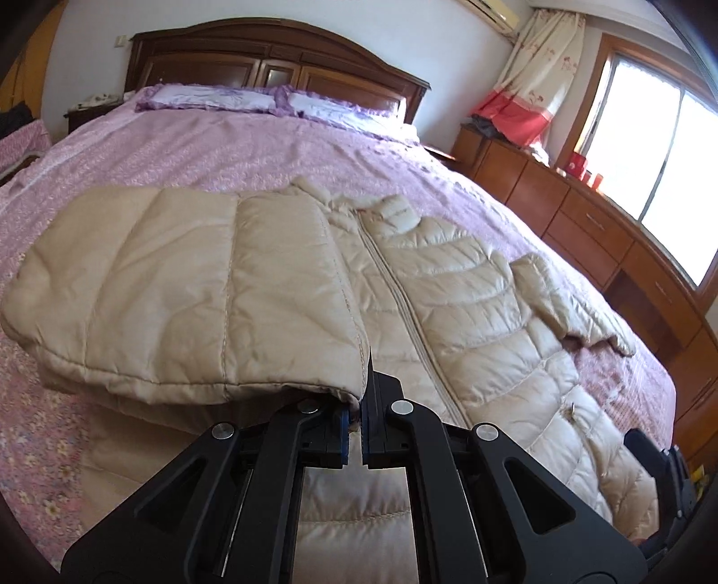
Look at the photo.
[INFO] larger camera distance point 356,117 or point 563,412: point 356,117
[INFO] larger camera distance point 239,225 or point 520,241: point 520,241
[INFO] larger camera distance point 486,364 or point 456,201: point 456,201
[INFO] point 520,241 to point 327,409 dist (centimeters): 69.0
